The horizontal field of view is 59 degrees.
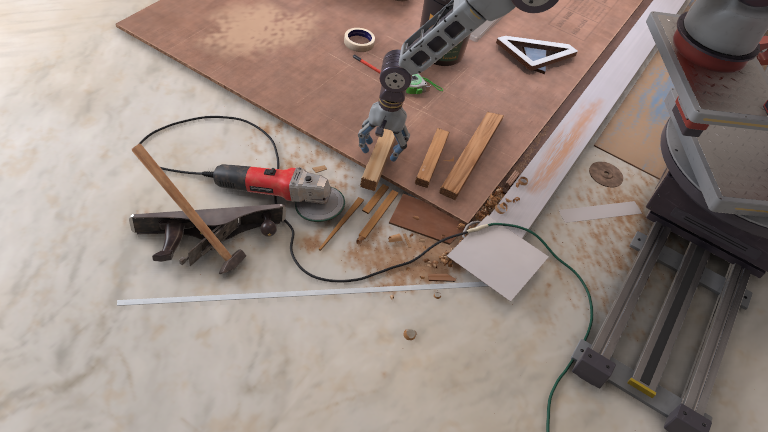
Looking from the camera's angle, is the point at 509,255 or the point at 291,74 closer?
the point at 509,255

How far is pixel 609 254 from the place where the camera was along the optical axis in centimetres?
174.7

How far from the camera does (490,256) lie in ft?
5.359

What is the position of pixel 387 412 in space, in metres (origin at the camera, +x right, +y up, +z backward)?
(0.007, -0.401, -1.379)

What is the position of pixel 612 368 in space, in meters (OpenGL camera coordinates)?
(0.491, -0.327, -1.452)

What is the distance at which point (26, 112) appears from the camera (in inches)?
69.67

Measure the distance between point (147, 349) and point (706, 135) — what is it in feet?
4.575

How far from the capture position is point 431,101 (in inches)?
79.13

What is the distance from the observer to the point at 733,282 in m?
1.693

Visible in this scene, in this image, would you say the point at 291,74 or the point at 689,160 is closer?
the point at 689,160

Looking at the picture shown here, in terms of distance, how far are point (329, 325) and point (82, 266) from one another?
0.562 m

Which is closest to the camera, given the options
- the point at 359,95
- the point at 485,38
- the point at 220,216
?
the point at 220,216

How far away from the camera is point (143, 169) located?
1702mm

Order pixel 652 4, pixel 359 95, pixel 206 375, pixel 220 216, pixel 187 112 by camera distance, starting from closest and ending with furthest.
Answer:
1. pixel 206 375
2. pixel 220 216
3. pixel 187 112
4. pixel 359 95
5. pixel 652 4

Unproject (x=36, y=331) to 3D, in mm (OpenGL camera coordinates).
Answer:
(-709, -236, -1381)

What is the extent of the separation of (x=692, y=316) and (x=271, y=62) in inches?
53.06

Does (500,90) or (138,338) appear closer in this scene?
(138,338)

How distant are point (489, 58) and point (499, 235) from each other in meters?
0.761

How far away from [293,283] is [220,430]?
371 mm

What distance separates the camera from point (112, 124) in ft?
5.862

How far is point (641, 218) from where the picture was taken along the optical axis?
1849 millimetres

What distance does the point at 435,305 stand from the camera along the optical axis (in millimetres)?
1566

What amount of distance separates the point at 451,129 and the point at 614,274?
602mm
